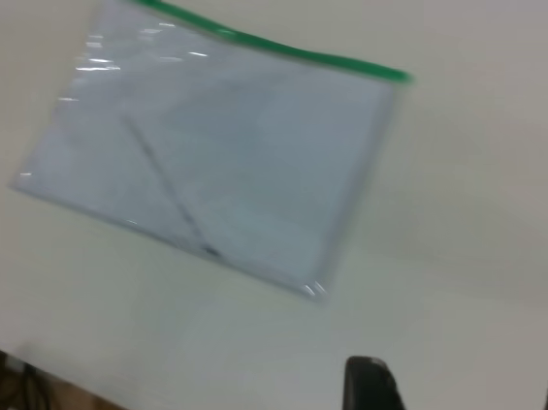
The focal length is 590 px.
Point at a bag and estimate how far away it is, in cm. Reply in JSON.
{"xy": [217, 164], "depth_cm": 54.0}
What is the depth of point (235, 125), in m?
0.55
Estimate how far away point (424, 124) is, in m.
0.52
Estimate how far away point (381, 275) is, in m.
0.48
